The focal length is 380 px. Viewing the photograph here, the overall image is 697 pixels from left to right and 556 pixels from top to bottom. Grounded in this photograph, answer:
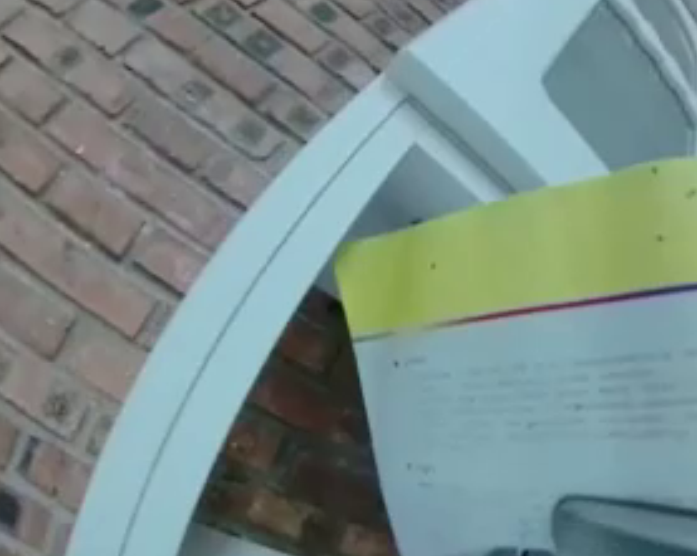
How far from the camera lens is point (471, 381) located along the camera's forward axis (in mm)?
140

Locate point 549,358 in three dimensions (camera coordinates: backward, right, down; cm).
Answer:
(-11.9, 7.0, 2.8)

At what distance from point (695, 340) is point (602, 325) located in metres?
0.033

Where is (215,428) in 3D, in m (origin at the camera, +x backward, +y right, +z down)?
(-0.120, -0.044, 0.045)

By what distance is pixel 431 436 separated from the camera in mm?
150

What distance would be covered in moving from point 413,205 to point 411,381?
0.095m

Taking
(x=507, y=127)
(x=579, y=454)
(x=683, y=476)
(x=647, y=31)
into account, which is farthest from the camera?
(x=647, y=31)

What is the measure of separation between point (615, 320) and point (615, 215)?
0.132ft

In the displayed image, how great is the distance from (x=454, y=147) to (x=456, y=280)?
0.228 feet

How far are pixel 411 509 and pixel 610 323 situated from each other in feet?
0.399

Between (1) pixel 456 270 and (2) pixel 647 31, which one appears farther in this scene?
(2) pixel 647 31

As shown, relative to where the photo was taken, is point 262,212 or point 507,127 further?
point 507,127

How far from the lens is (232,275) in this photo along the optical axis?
13.5 centimetres

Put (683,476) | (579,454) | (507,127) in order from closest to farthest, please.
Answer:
(683,476) → (579,454) → (507,127)

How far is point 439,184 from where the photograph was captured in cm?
18.4

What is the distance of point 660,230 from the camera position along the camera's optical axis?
0.102m

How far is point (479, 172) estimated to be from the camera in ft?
0.587

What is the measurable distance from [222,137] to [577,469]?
1.646 feet

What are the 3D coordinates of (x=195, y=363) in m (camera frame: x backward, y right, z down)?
(-0.125, -0.049, 0.025)

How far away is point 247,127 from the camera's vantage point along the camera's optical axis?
49.6cm

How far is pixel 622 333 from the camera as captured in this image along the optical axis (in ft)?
0.336

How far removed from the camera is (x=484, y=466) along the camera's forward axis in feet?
0.426

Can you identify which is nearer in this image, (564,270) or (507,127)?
(564,270)
